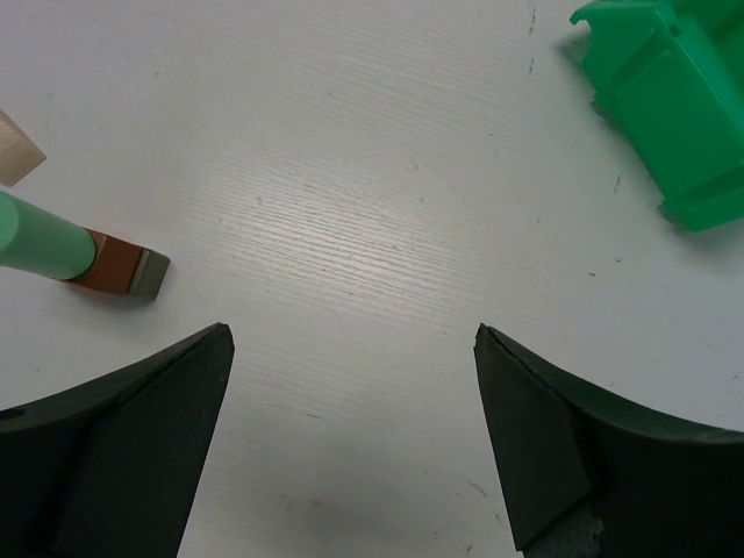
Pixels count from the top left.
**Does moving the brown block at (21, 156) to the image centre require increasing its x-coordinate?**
yes

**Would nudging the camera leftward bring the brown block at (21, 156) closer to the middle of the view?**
yes

